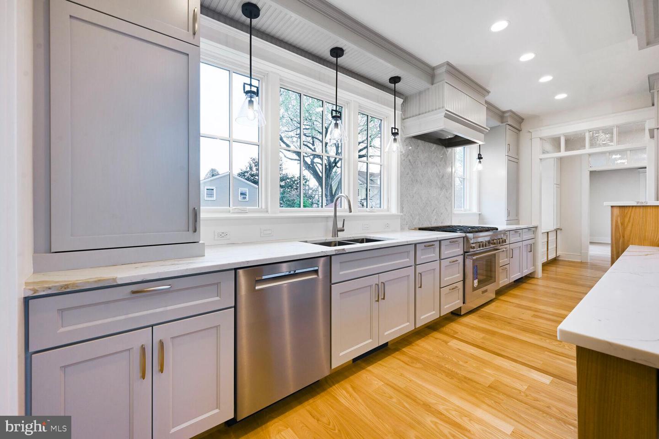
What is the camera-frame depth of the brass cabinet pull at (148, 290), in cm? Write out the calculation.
Edges: (131, 292), (171, 287)
Real size across the line of sight: about 17.1 cm
Size in pixels = sqrt((171 - 131)^2 + (292 - 287)^2) = 40 px
Focal length: about 260 px
Distance from the camera = focal length * real size / size in pixels = 260 * 17.1 / 40 = 111.2 cm
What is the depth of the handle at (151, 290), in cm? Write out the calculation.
Edges: (130, 292), (171, 286)
Real size across the line of sight: about 17.2 cm
Size in pixels = sqrt((171 - 130)^2 + (292 - 286)^2) = 41 px
Distance from the camera = focal length * real size / size in pixels = 260 * 17.2 / 41 = 109.1 cm
